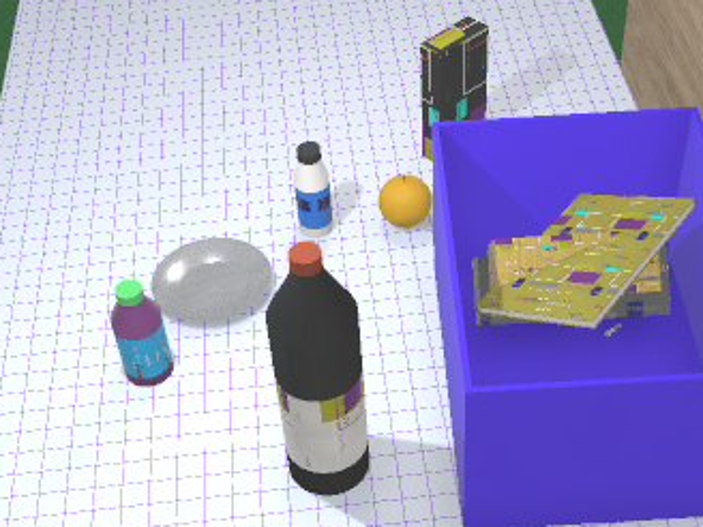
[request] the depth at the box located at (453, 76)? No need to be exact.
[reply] 5 ft
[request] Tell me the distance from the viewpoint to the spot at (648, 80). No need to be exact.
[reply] 9 ft
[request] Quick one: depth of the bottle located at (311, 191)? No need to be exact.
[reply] 5 ft
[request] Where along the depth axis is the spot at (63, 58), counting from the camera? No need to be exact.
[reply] 6 ft
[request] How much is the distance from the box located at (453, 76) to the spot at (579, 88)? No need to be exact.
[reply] 1 ft
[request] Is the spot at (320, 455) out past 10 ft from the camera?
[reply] nope
